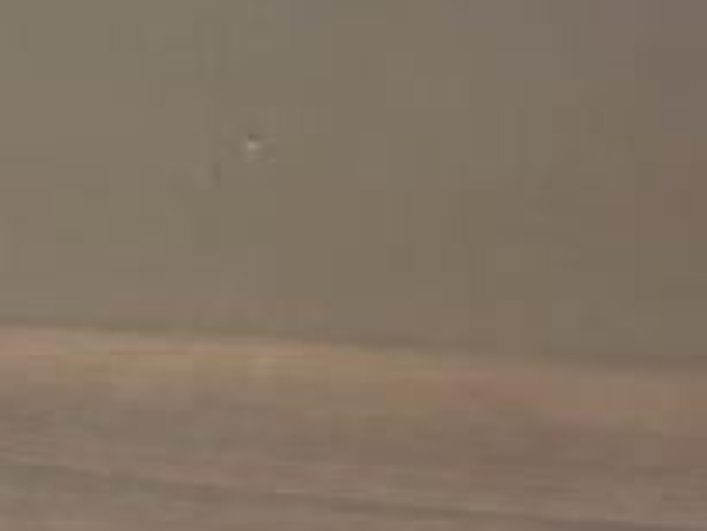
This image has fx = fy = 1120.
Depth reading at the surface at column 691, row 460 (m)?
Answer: I'd estimate 0.562 m.
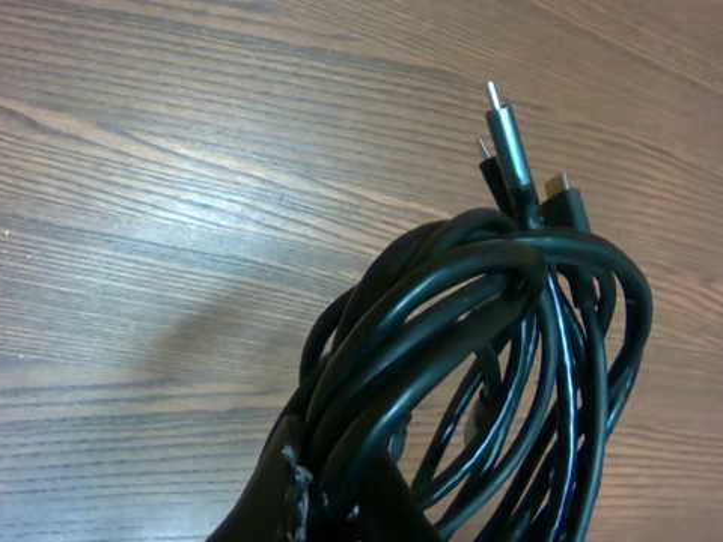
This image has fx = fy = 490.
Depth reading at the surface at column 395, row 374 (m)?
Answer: I'd estimate 0.080 m.
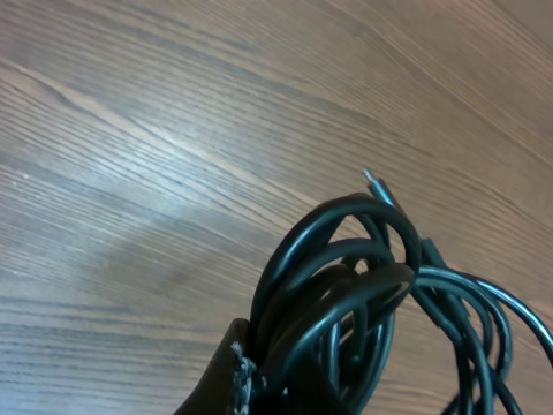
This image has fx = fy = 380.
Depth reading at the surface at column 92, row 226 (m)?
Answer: I'd estimate 0.329 m.
